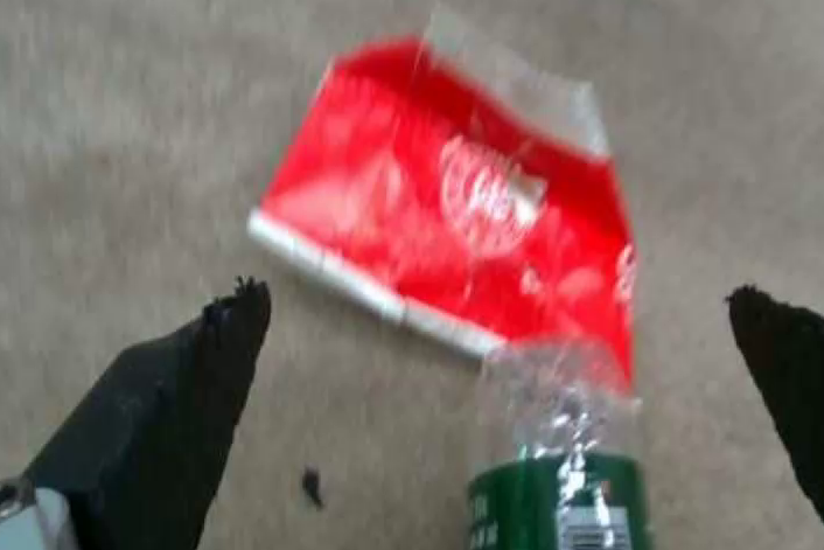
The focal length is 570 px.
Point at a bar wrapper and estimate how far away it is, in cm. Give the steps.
Pixel: (442, 188)
Edge pixels: (310, 109), (633, 277)
Size in pixels = √((633 - 310)² + (277 - 109)²) = 364 px
Actual size ≈ 16.1 cm
Distance = focal length · actual size / size in pixels = 570 · 16.1 / 364 = 25.2 cm
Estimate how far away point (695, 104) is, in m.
0.371
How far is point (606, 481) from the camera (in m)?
0.187
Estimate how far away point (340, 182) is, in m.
0.241
